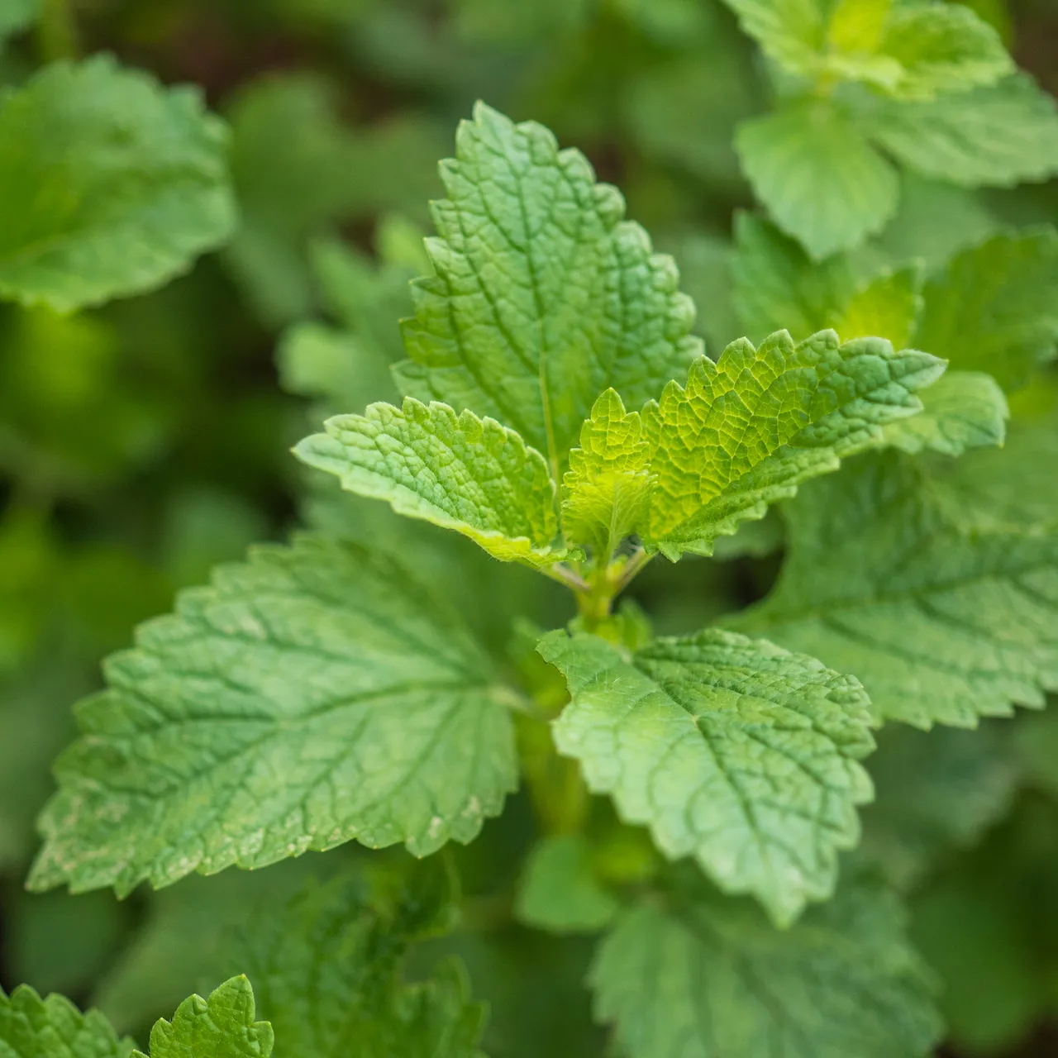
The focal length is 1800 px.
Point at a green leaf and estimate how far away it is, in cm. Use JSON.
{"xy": [279, 728], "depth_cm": 17.9}
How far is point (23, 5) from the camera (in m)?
0.22
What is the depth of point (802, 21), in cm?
20.2
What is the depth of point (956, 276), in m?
0.20
